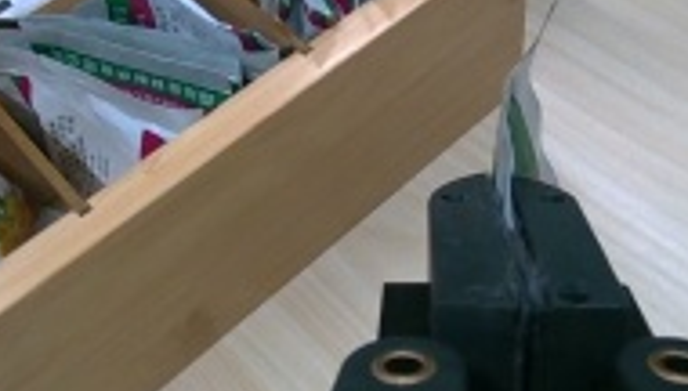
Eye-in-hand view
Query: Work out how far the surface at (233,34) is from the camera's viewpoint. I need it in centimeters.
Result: 22.0 cm
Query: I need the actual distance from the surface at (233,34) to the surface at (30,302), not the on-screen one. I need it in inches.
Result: 3.4 in
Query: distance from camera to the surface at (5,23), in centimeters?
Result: 22.0 cm
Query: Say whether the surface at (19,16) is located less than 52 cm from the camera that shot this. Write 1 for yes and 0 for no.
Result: 1
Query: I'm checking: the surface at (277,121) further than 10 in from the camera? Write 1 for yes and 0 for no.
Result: 0
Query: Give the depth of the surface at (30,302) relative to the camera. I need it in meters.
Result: 0.186 m
